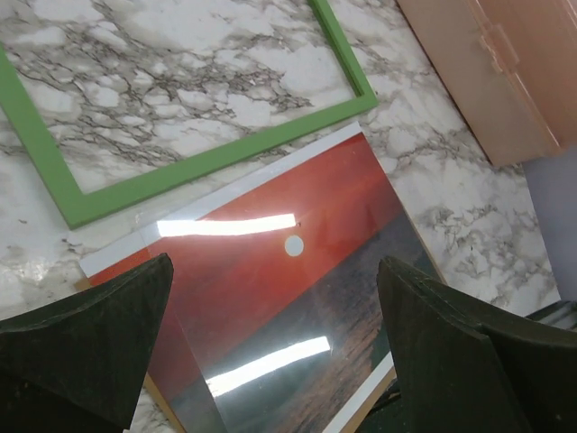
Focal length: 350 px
[INFO] farther from camera (the spot at pixel (264, 33) vs the spot at pixel (160, 371)): The spot at pixel (264, 33).
[INFO] the spot at pixel (390, 154) distance from viewpoint: 0.547 m.
[INFO] viewer distance to the spot at pixel (148, 274): 0.124 m.
[INFO] estimated depth of the spot at pixel (314, 382): 0.389 m.
[INFO] farther object (the spot at pixel (419, 134) | the spot at pixel (123, 348)): The spot at pixel (419, 134).
[INFO] measured distance the spot at pixel (123, 348) to the spot at pixel (419, 134): 0.592 m.
